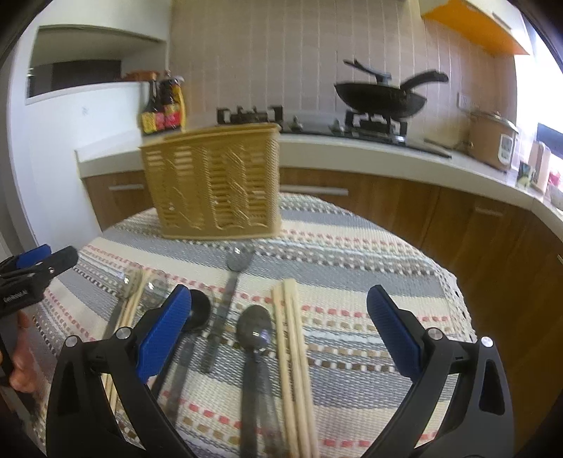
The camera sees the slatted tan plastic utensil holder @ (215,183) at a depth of 254 mm.
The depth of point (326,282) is 230 mm.
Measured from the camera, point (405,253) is 260 mm away.
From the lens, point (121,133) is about 604 mm away.
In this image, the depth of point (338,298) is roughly 210 mm.
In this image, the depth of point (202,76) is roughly 790 mm.
